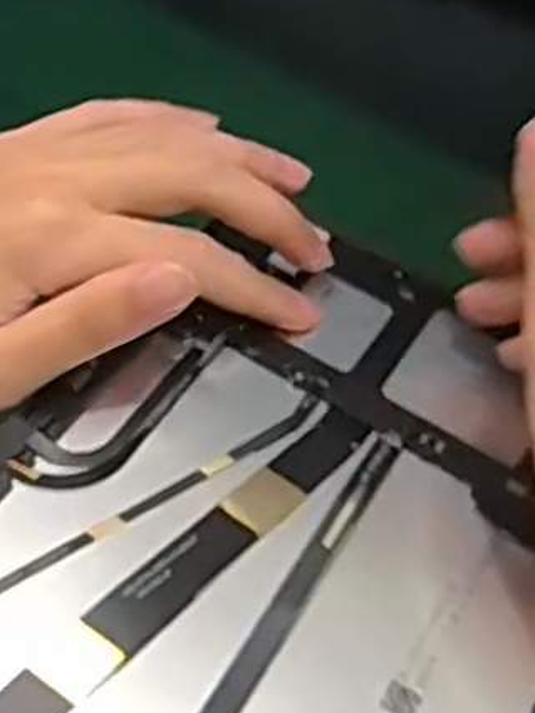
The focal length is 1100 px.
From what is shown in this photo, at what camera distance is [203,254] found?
12.13 inches

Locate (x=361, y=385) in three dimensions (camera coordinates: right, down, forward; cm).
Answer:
(2.6, 0.7, 31.9)

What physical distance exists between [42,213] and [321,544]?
0.362 feet

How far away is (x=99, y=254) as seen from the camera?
29.1cm

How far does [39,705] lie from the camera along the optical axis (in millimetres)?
251

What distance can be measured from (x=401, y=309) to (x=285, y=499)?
8.0 centimetres

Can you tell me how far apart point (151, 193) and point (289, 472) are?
3.31 inches

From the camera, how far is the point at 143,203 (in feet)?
0.991

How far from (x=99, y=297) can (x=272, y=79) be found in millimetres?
361

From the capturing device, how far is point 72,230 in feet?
0.934

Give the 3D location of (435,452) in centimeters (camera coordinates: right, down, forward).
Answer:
(4.5, 2.5, 31.0)

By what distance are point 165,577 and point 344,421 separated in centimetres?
7.0

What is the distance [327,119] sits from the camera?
24.54 inches

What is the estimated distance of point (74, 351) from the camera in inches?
11.45

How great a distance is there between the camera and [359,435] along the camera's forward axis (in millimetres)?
310

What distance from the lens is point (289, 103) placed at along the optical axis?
62.0 centimetres

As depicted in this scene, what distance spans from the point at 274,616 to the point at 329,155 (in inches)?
15.75

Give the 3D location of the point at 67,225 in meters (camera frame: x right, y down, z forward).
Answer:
(-0.052, -0.034, 0.284)
